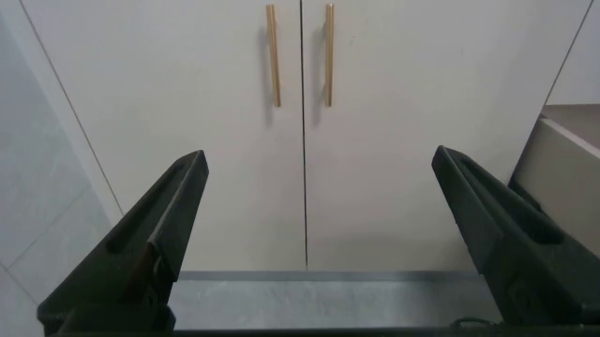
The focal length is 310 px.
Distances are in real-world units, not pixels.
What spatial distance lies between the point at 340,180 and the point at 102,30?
463 millimetres

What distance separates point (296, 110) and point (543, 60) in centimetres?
39.1

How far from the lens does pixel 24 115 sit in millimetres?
479

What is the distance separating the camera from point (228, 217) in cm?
66.2

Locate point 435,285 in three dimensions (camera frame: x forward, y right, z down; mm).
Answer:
(825, 365, 308)

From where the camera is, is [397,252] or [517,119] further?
[397,252]

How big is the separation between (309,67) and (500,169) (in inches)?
16.37

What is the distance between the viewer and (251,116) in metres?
0.526

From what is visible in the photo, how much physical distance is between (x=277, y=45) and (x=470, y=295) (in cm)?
78.9

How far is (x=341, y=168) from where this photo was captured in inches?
23.11

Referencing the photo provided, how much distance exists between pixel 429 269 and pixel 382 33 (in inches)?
22.70

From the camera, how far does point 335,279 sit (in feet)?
2.727

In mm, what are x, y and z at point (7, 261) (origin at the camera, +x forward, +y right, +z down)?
(459, -449, 137)

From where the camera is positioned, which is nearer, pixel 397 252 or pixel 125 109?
pixel 125 109

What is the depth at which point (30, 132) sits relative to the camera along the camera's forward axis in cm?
48.8

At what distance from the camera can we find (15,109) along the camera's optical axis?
1.524 ft

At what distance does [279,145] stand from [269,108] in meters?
0.074

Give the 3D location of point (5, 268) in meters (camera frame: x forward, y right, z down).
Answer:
(0.456, -0.448, 0.146)

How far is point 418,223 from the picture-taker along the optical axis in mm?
666

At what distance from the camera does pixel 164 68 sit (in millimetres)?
481

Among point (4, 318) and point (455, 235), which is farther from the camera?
point (455, 235)
